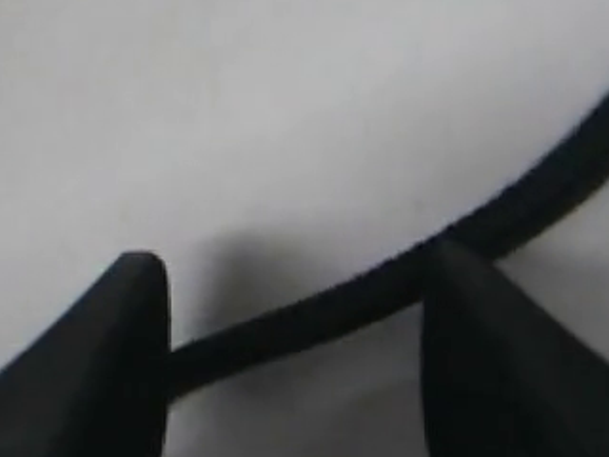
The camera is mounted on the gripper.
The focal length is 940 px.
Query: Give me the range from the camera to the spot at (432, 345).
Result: It's roughly 12.0 centimetres from the lens.
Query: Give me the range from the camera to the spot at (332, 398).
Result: It's roughly 12.9 centimetres from the lens.
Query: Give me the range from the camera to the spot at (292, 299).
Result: It's roughly 12.9 centimetres from the lens.
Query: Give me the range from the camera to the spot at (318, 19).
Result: It's roughly 12.6 centimetres from the lens.
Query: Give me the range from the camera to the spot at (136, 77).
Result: It's roughly 13.2 centimetres from the lens.
